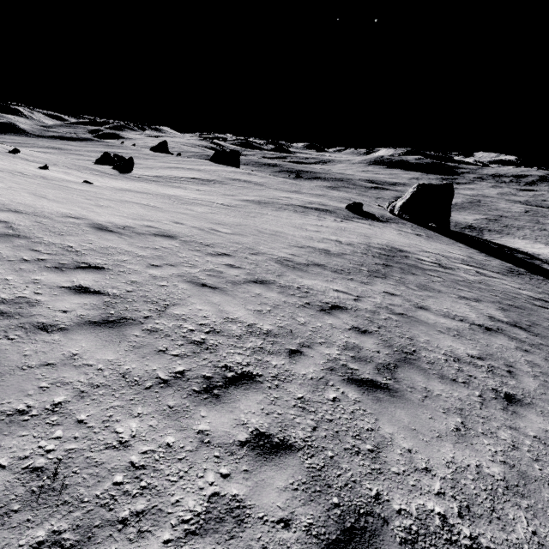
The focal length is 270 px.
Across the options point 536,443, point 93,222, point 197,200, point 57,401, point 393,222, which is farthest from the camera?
point 393,222

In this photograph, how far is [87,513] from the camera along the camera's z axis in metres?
2.19

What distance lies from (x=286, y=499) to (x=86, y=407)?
232 cm

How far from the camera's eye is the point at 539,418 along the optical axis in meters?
5.52

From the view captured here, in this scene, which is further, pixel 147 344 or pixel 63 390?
pixel 147 344

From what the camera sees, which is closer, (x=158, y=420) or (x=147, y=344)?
(x=158, y=420)

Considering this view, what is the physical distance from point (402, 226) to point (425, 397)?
31.7 meters

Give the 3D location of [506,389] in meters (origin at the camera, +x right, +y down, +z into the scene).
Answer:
(5.19, 2.58, 6.14)

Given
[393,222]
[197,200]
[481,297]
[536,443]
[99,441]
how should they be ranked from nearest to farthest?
[99,441], [536,443], [481,297], [197,200], [393,222]

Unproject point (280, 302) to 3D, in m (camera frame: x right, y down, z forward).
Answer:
(0.16, 0.71, 6.96)

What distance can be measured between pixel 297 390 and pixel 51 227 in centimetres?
760

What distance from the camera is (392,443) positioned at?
386 centimetres

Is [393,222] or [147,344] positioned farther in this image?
[393,222]

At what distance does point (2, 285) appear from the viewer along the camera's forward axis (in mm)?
4406

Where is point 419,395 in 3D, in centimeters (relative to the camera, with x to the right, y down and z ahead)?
(273, 226, 515)

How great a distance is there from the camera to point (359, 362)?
5.55m

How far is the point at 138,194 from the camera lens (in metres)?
19.8

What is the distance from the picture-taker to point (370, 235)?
74.0 ft

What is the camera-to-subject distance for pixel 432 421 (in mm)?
4551

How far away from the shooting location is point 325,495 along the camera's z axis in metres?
2.93

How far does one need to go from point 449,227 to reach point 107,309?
45530 millimetres

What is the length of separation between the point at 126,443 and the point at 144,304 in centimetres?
277

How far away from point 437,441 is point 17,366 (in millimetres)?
5680
